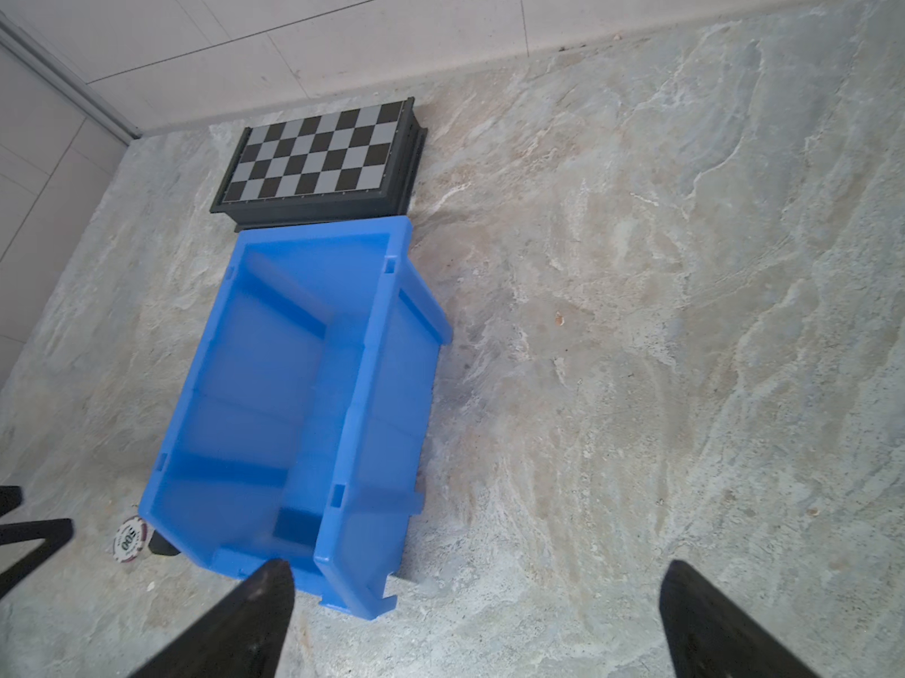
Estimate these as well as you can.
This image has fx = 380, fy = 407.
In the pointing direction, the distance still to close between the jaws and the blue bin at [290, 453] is 0.221 meters.
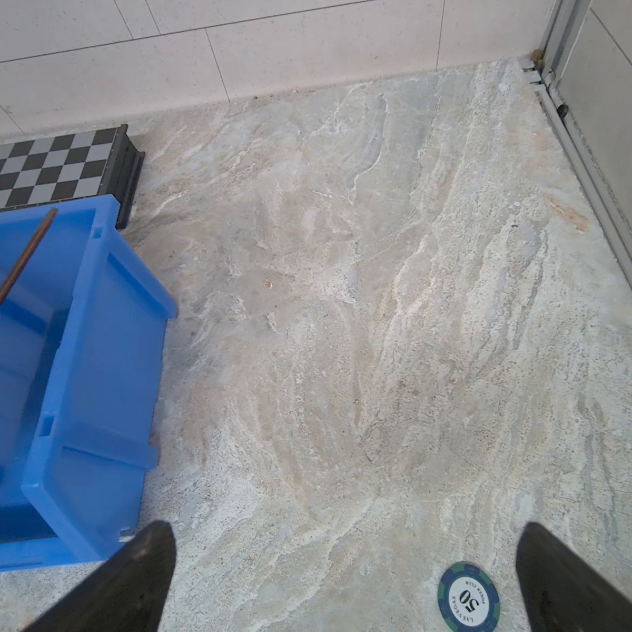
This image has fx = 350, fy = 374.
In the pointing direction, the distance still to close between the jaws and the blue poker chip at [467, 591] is 0.078 meters.
